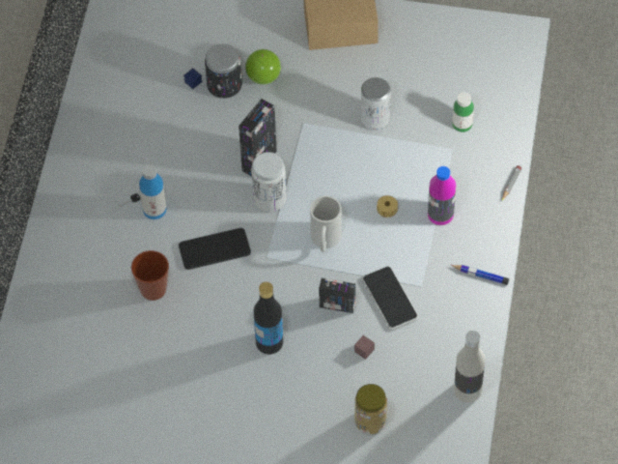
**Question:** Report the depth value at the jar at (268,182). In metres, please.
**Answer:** 4.87

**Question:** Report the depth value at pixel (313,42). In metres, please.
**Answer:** 5.19

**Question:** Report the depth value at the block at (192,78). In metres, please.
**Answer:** 5.14

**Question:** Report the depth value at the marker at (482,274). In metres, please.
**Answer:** 4.87

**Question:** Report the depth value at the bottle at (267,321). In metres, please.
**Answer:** 4.67

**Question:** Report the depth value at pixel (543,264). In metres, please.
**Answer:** 5.61

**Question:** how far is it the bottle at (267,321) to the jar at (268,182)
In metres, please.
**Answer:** 0.36

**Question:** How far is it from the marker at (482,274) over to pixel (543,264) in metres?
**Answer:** 0.77

